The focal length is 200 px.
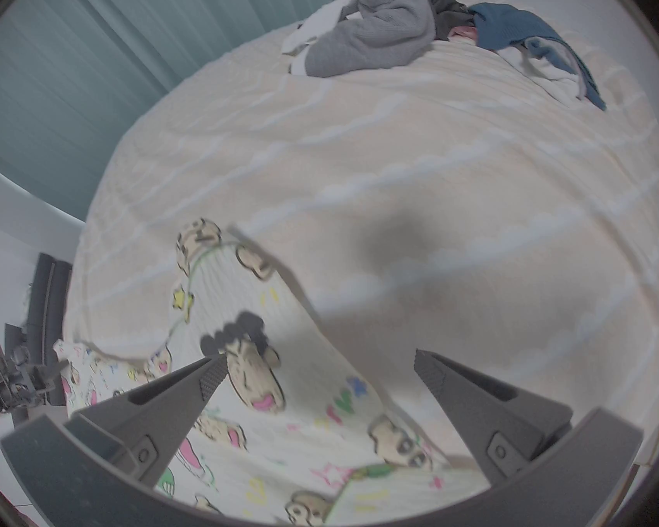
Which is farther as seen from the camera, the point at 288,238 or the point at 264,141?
the point at 264,141

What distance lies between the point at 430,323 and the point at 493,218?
0.084m

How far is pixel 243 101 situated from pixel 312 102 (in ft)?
0.487

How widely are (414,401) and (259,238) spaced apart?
156 mm

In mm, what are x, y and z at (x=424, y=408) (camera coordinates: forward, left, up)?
(95, -55, -83)

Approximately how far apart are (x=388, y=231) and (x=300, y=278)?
2.65 inches

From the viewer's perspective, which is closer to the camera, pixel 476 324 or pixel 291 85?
pixel 476 324

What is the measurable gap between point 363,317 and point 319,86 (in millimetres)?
262

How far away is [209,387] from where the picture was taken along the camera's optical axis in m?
0.070

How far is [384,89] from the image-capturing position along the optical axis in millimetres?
163

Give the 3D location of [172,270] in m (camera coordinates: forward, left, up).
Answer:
(0.173, 0.164, -0.009)

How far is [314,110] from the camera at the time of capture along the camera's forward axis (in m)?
0.188

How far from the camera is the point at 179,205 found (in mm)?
202

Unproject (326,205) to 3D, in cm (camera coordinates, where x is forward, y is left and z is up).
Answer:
(14.8, 0.2, 4.4)

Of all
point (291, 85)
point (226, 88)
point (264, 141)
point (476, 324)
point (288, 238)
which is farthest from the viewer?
point (226, 88)

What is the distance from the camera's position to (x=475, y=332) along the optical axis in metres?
0.100

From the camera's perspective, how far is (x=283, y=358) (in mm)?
106

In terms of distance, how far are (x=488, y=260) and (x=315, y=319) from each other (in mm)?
117

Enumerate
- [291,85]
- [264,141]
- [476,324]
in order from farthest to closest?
[291,85], [264,141], [476,324]

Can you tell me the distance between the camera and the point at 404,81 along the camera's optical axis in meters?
0.176

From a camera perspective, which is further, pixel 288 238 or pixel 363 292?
pixel 288 238

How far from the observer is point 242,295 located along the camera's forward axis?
4.65 inches

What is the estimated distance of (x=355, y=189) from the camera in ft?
0.480
